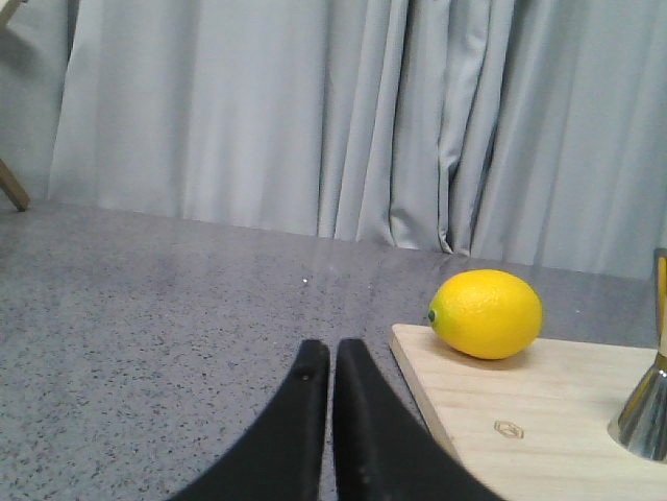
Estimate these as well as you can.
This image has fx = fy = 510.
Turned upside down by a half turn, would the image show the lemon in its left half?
yes
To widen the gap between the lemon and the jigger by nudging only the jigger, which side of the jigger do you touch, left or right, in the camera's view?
left
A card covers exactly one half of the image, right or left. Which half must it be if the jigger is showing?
left
